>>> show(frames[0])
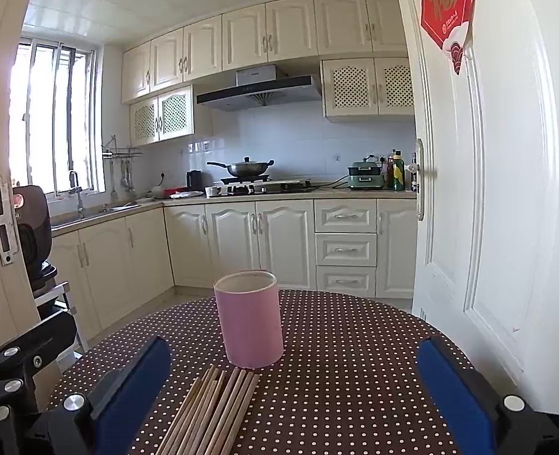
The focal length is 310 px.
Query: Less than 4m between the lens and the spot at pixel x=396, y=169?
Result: yep
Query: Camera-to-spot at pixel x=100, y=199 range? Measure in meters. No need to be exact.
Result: 2.2
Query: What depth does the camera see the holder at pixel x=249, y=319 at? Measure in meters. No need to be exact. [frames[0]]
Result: 0.3
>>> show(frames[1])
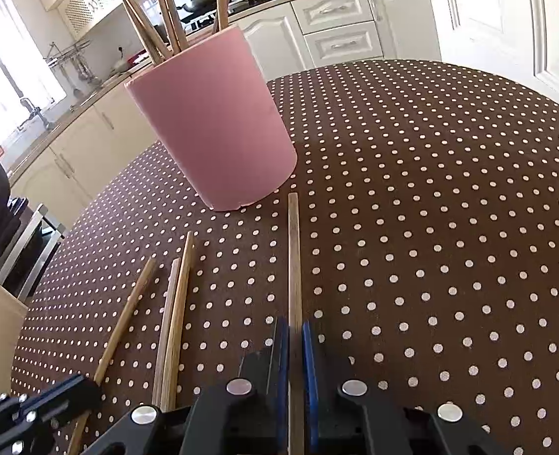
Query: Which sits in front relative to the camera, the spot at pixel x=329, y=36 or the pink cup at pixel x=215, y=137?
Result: pink cup at pixel x=215, y=137
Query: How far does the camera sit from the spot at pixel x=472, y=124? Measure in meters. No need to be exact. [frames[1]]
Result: 0.2
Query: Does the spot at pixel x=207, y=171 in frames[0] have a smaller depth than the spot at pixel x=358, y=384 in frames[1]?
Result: nope
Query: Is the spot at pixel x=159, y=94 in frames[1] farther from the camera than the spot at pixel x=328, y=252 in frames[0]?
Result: nope
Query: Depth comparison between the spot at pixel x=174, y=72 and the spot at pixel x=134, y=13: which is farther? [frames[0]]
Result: spot at pixel x=174, y=72
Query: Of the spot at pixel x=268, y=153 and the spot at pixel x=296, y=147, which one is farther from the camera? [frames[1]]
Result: spot at pixel x=296, y=147
